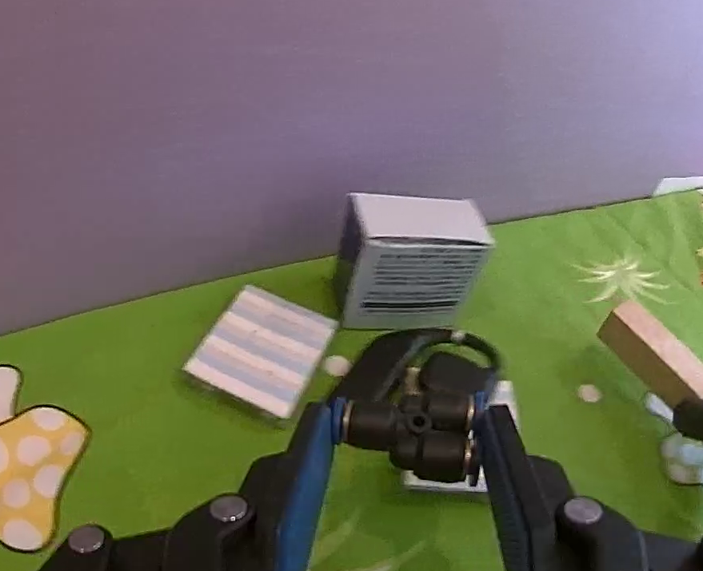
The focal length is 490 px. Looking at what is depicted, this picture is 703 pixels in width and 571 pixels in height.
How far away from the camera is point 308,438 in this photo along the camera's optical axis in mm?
102

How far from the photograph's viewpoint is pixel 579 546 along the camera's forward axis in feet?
0.214

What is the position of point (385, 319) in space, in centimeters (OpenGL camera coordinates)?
(1.3, -1.4, -19.8)

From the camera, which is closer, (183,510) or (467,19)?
(183,510)

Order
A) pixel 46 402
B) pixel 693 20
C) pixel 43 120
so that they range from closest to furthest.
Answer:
1. pixel 43 120
2. pixel 46 402
3. pixel 693 20

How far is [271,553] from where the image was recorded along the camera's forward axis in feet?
0.232

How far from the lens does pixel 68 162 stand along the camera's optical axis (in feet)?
0.458

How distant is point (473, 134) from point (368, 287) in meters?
0.093

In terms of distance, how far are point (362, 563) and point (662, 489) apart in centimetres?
12.7

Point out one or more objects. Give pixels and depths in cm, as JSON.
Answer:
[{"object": "black tube fitting", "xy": [413, 430], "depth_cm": 11.8}]

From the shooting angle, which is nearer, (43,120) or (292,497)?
(292,497)

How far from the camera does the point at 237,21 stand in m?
0.136

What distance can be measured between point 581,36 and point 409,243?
0.143 m

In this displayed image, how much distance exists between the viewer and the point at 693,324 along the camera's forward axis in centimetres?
23.8

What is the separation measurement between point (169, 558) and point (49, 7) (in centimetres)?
13.9

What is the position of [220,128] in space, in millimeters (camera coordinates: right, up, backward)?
(-46, 53, -160)

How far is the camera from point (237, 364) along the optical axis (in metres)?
0.170

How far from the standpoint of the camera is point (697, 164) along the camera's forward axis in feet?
1.183
